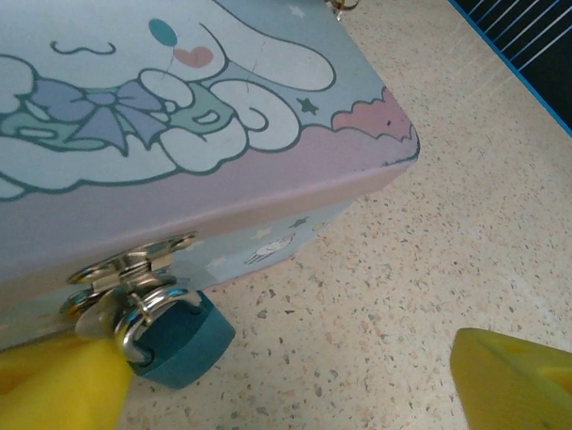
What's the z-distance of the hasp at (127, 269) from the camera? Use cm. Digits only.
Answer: 6.6
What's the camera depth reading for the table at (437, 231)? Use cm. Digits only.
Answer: 21.6
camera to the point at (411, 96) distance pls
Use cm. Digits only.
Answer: 29.1
